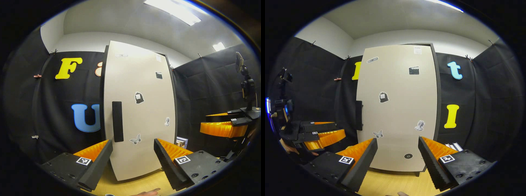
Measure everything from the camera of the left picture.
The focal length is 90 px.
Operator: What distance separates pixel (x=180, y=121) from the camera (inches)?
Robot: 45.1 in
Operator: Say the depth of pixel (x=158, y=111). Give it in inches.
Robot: 15.1 in
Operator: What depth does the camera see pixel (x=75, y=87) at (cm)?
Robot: 73.5 cm
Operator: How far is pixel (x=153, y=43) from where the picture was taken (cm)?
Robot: 151.5 cm
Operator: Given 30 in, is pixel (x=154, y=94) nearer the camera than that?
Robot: Yes
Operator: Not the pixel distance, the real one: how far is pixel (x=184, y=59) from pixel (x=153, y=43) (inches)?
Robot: 42.9 in
